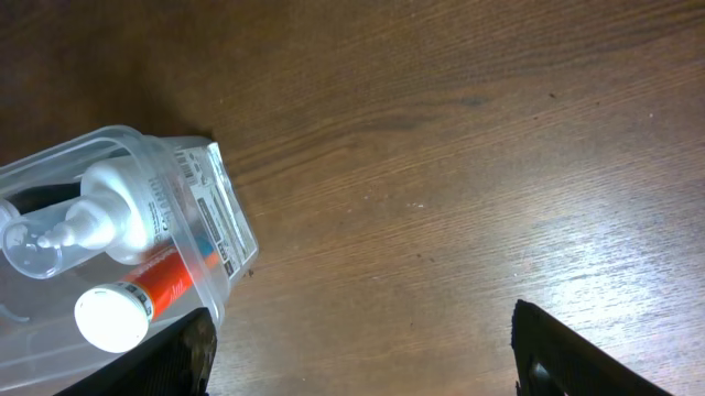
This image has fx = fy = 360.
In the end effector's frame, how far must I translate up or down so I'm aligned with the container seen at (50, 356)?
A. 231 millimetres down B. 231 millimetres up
A
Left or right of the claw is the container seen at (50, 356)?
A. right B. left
B
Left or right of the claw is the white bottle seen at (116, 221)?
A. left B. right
A
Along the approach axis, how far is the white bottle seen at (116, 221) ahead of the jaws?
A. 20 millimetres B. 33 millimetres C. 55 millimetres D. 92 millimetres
D
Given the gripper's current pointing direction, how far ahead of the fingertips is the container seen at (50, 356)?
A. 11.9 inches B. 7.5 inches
B
